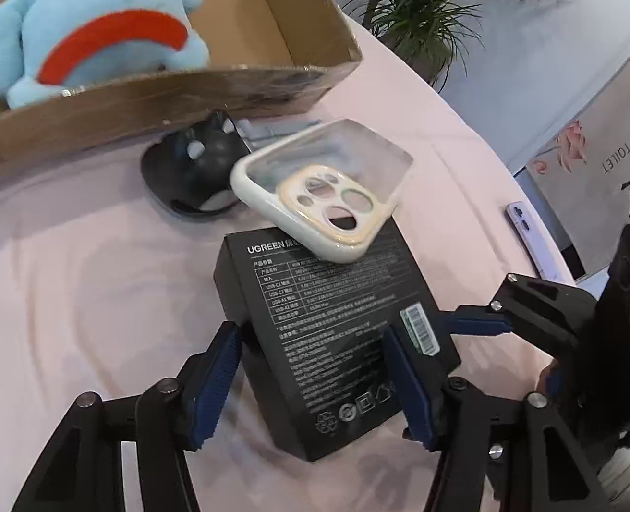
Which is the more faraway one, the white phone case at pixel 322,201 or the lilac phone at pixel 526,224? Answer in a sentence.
Between the lilac phone at pixel 526,224 and the white phone case at pixel 322,201, the one that lies farther from the camera is the lilac phone.
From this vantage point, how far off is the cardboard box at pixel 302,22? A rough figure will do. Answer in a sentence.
The range from the camera to the cardboard box at pixel 302,22 is 0.23 metres.
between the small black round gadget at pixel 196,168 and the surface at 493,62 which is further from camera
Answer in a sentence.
Between the surface at 493,62 and the small black round gadget at pixel 196,168, the one that lies farther from the camera is the surface at 493,62.
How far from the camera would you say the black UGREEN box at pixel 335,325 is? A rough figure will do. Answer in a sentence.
Seen from the camera, the black UGREEN box at pixel 335,325 lies at a depth of 0.12 metres.
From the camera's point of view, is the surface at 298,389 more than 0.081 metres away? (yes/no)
yes
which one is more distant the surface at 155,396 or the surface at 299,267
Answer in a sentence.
Comparing how far the surface at 155,396 and the surface at 299,267 are from the camera, the farther is the surface at 299,267.
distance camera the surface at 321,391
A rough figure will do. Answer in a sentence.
Seen from the camera, the surface at 321,391 lies at a depth of 0.11 metres.
